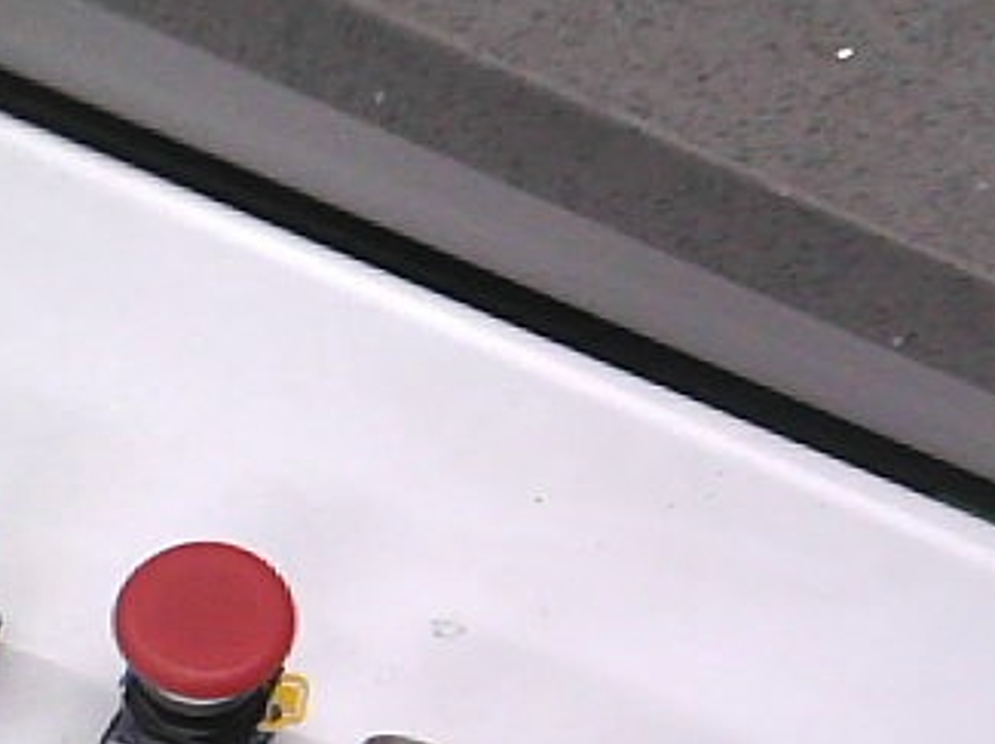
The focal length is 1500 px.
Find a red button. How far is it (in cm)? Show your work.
Location: (203, 620)
Edges: (114, 621), (295, 621)
Apparent size = 295 - 114 = 181 px
Real size ≈ 3.7 cm
Depth = focal length · real size / apparent size = 1500 · 3.7 / 181 = 30.7 cm
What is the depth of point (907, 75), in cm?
45.9
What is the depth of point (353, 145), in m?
0.46
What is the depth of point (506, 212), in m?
0.46
